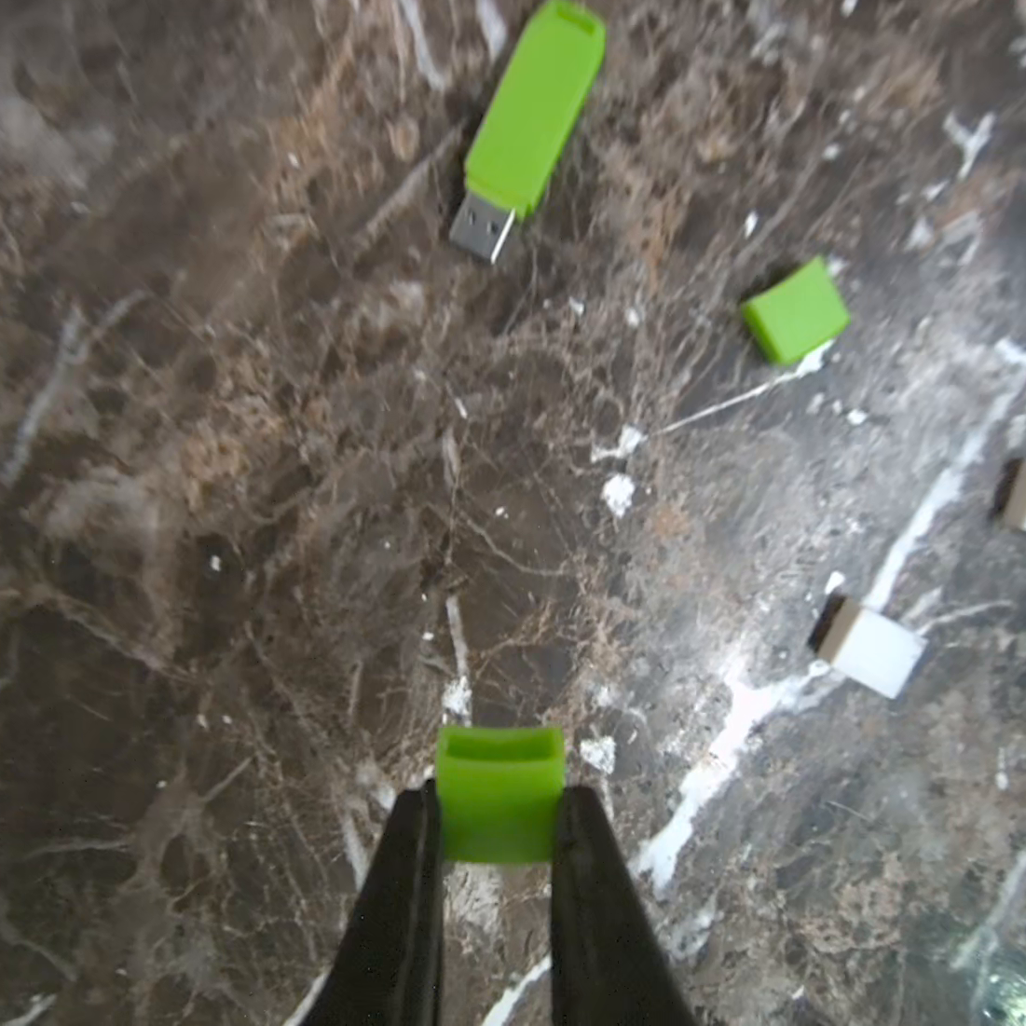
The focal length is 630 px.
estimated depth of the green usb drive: 14.3 centimeters
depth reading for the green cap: 8.8 centimeters
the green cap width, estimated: 1.7 centimeters
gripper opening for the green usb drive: 1.9 centimeters
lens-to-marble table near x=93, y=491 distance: 16.3 centimeters
